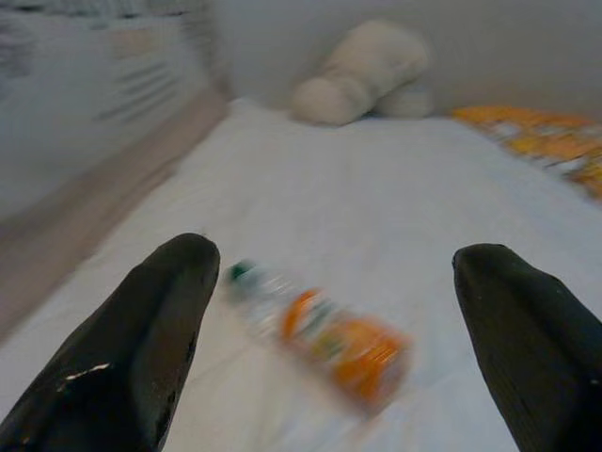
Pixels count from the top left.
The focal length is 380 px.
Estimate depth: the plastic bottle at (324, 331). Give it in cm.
I'd say 31.8 cm.
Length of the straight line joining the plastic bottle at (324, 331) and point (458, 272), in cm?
I'd say 23.0 cm.
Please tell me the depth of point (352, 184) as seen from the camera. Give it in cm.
68.6 cm.
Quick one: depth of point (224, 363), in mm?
Depth: 318 mm.
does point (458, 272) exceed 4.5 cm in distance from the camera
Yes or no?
Yes
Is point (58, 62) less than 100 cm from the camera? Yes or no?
Yes
